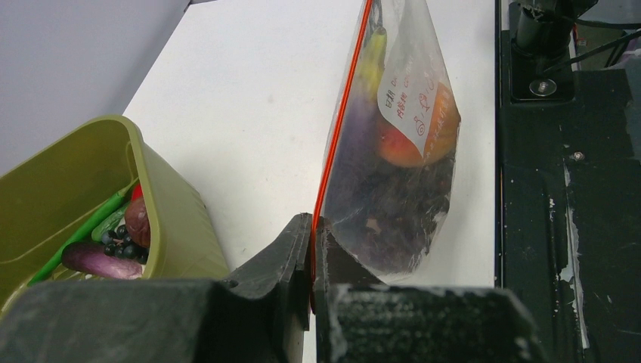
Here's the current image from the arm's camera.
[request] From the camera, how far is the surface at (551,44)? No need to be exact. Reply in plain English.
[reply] Roughly 412 mm.
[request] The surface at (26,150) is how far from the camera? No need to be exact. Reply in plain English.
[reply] 569 mm.
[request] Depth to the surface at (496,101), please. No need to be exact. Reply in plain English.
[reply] Depth: 441 mm.
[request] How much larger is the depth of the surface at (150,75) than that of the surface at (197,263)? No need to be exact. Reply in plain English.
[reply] The surface at (150,75) is 388 mm farther back.
